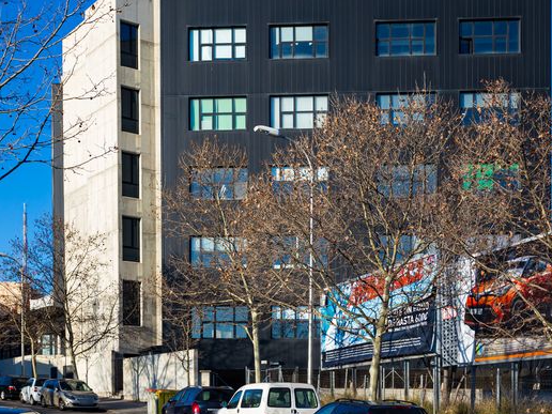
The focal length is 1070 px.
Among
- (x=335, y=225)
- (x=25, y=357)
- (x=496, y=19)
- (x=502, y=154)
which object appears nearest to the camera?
(x=502, y=154)

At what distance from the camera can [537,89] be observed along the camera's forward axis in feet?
171

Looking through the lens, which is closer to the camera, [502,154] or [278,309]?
[502,154]

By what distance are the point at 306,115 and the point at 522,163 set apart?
32.2 metres

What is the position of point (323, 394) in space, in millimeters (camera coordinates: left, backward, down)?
(-1659, -37416, 6525)

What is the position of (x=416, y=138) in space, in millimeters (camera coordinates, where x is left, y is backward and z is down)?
(-3814, -28930, -1858)

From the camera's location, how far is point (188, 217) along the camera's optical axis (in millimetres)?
44030

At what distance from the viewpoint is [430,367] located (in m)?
33.0

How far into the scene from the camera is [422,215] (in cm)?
2798

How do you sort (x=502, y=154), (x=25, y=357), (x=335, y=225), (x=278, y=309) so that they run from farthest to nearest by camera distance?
(x=25, y=357) > (x=278, y=309) > (x=335, y=225) > (x=502, y=154)

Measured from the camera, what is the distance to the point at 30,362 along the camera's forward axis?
72793 mm

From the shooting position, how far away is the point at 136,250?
5674cm

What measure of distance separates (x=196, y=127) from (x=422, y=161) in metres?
27.4

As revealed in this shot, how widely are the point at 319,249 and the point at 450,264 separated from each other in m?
4.14

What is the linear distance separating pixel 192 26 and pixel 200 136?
5.91 m

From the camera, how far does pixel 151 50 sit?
57.1 meters

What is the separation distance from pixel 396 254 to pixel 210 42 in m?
28.9

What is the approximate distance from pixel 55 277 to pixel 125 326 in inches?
191

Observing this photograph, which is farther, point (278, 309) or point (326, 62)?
point (326, 62)

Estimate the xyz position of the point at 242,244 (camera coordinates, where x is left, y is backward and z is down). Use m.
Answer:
(1.20, -37.91, 1.33)

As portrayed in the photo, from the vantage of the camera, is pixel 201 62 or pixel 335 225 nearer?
pixel 335 225

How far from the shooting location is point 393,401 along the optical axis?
79.4 feet

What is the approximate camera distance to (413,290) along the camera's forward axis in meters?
29.9
